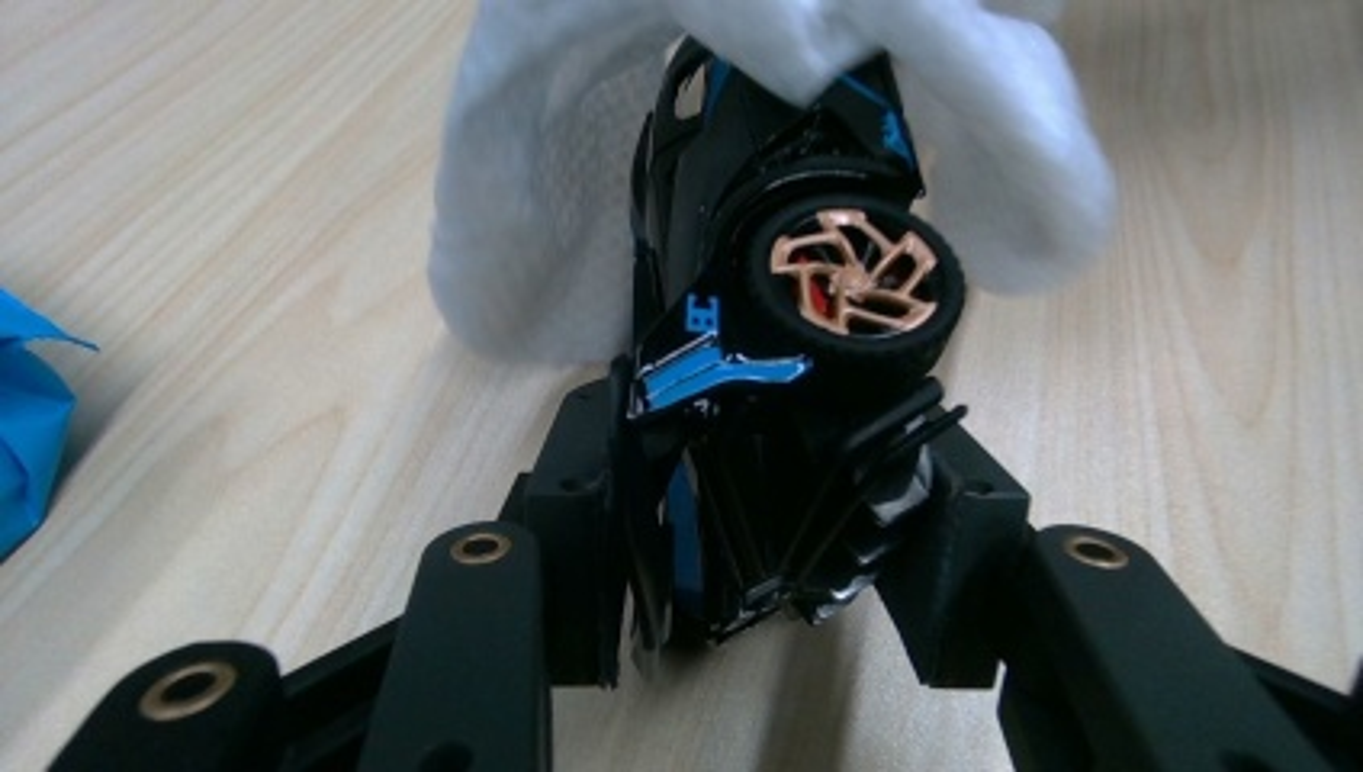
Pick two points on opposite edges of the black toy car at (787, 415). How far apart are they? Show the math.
Actual size ≈ 5.5 cm
Opposite edges: (777, 610), (805, 109)
Size in the image = √((805 − 777)² + (610 − 109)²) = 502 px
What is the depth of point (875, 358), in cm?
6.0
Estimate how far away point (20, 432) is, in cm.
11.6
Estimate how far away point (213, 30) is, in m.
0.22
